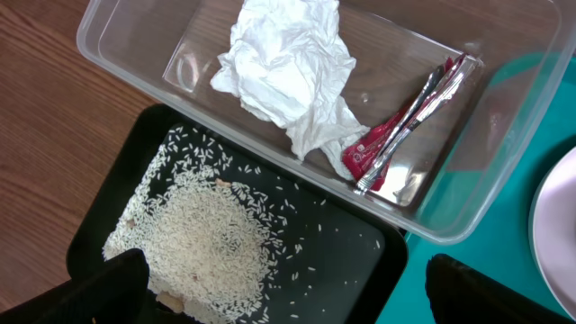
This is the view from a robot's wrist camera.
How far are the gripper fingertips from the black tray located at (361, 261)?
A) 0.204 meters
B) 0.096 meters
A

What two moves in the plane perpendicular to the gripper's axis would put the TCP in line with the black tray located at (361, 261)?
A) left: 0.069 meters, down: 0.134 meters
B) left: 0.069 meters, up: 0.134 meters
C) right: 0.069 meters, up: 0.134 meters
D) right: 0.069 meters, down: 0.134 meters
D

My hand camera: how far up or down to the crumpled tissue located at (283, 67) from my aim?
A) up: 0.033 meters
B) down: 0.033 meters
A

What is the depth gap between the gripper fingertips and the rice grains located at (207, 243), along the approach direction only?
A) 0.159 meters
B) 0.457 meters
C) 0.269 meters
A

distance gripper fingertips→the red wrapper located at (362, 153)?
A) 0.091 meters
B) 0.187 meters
B

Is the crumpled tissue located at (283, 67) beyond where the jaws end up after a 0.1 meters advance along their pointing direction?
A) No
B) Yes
B

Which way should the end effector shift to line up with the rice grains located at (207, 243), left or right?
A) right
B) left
B

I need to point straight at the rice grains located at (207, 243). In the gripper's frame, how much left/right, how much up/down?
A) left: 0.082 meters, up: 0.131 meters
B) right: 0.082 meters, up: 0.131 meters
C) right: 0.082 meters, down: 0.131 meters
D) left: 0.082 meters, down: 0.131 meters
D

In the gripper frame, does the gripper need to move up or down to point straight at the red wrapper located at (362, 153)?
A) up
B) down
B

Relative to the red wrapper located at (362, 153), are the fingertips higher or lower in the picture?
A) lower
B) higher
A

